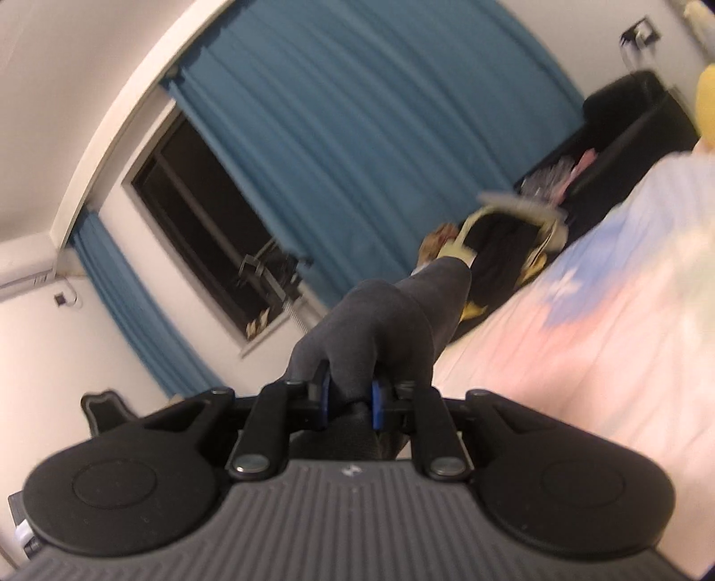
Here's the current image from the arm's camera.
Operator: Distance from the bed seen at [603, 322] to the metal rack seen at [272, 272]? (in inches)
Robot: 49.8 in
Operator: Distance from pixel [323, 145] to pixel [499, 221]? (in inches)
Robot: 35.4 in
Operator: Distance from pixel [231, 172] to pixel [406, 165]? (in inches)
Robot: 34.0 in
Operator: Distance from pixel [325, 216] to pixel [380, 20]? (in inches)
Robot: 42.2 in
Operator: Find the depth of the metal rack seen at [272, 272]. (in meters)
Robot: 1.412 m
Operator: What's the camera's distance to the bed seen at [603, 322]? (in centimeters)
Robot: 34.4 cm
